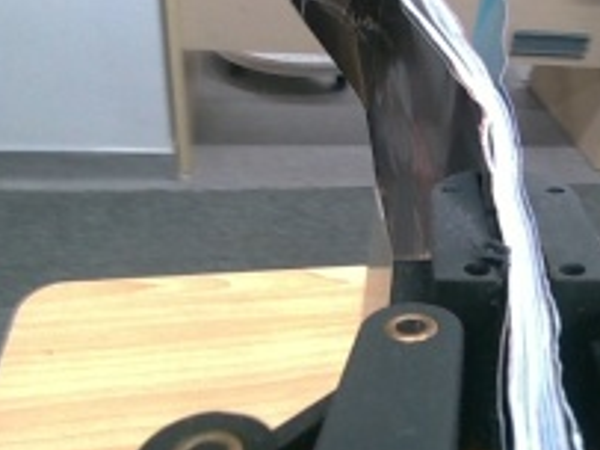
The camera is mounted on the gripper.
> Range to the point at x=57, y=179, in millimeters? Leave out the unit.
1660
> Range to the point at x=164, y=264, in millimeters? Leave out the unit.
1432
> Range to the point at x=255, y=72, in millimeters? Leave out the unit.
2177
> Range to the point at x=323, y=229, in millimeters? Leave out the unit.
1537
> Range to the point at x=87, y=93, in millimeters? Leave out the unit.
1535
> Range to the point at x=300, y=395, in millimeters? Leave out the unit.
406
